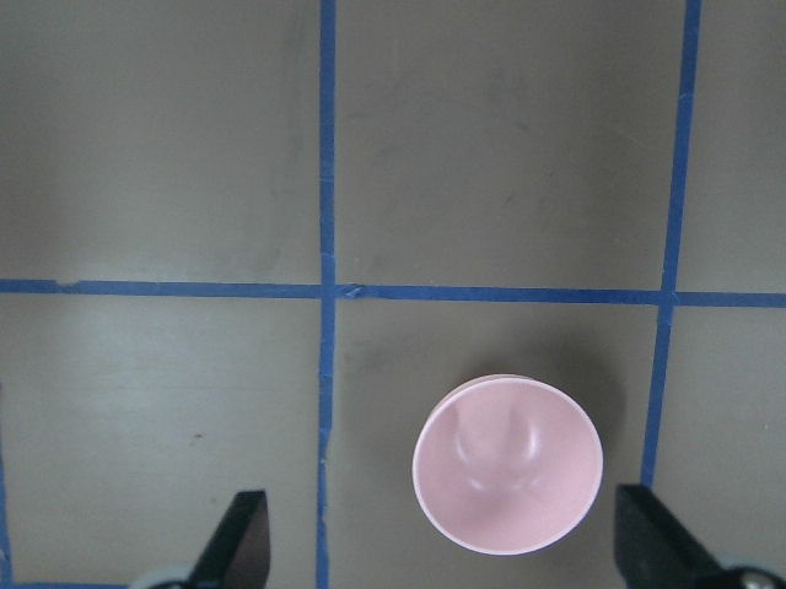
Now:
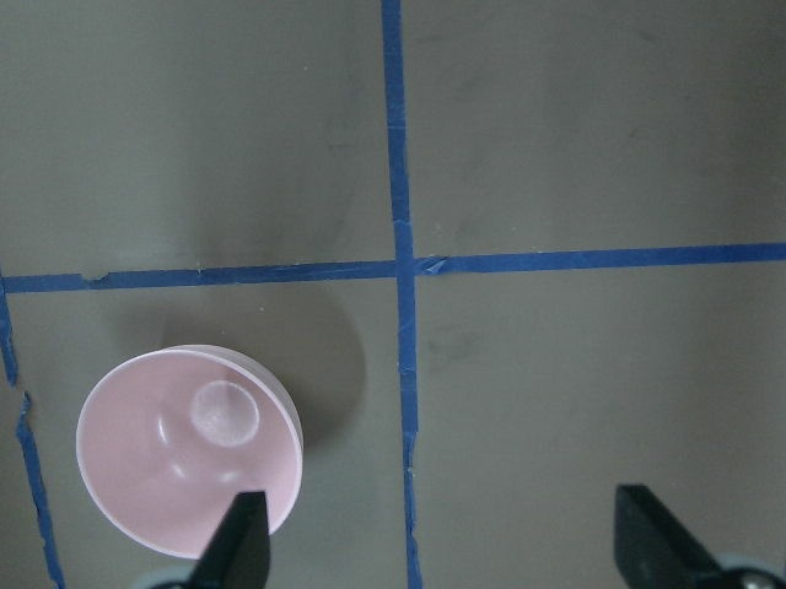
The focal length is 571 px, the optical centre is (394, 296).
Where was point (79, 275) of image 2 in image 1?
[54, 281]
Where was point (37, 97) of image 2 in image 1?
[35, 133]
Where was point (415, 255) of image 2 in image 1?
[337, 282]
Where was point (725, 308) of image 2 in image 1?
[579, 339]
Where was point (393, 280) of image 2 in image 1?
[318, 301]
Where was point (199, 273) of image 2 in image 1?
[157, 285]
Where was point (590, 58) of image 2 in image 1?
[478, 139]
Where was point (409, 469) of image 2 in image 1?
[323, 461]
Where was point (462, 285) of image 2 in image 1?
[373, 308]
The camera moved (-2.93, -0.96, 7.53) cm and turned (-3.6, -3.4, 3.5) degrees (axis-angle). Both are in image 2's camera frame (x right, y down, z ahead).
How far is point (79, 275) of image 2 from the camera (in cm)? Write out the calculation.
Match in image 1: (54, 281)
Lens distortion: small
With the camera's turn undone = (54, 281) rotated by (3.6, 3.4, -3.5) degrees = (96, 265)
Parallax in x = 96 − 79 = 17 px
Pixels from centre = 96 − 394 = -298 px
Depth = (focal length × move right − pixels from centre × move ahead) / parallax = (571 × (-2.93) − (-298) × 7.53) / 17 = (-1673.03 − (-2243.94)) / 17 = 570.91 / 17 = 33.6 cm
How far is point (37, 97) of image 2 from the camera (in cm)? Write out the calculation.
Match in image 1: (35, 133)
Lens distortion: small
With the camera's turn undone = (35, 133) rotated by (3.6, 3.4, -3.5) degrees = (64, 121)
Parallax in x = 64 − 37 = 27 px
Pixels from centre = 64 − 394 = -330 px
Depth = (focal length × move right − pixels from centre × move ahead) / parallax = (571 × (-2.93) − (-330) × 7.53) / 27 = (-1673.03 − (-2484.9)) / 27 = 811.87 / 27 = 30.1 cm
